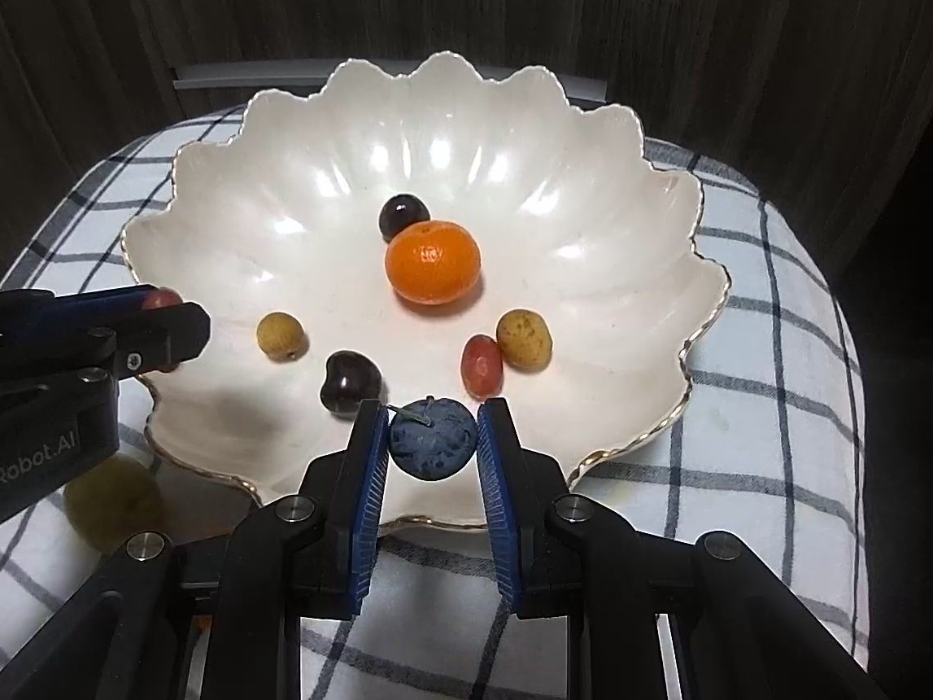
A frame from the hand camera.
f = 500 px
Q1. How wide must the gripper open to fit around the mandarin at (432, 260)?
A1. 4.6 centimeters.

Q2. Which is further off, the soft woven cloth at (436, 683) or the blueberry at (432, 433)?
A2. The soft woven cloth.

Q3. Give me the range from the camera to the scalloped white bowl at (581, 231).
A3. 27.3 centimeters.

